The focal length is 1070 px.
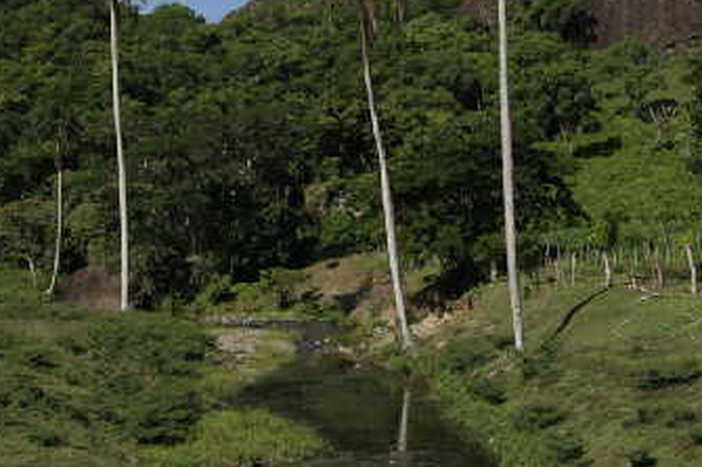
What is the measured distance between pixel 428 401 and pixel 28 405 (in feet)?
45.5

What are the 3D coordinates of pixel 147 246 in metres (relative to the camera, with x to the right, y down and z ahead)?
(-14.10, 0.71, 79.53)

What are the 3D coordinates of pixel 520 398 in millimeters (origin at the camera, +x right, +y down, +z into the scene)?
(5572, 5388, 35020)

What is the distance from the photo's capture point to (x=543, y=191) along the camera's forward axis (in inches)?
2426

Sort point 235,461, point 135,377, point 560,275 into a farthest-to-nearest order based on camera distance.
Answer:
point 560,275, point 135,377, point 235,461

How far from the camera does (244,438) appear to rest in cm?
3413

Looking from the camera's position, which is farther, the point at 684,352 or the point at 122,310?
the point at 122,310

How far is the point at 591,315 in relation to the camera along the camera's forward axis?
144 ft

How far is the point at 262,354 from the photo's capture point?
5360 centimetres

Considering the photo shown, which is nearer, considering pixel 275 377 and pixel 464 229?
pixel 275 377

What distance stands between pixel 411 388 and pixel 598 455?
16.3 m

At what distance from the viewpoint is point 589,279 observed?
167 feet

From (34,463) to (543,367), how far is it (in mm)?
16422

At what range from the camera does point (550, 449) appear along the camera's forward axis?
2893 centimetres

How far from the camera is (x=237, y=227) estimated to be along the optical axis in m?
82.2

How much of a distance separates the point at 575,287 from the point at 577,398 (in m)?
17.6

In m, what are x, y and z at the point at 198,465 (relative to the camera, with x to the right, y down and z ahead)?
(-4.07, 6.35, 31.37)

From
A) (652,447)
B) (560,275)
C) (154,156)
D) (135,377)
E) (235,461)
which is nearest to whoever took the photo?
(652,447)

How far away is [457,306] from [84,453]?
2787cm

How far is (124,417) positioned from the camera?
36.6 meters

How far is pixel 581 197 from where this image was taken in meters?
78.3

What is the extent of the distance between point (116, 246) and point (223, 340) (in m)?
24.3

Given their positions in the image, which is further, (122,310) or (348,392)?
(122,310)
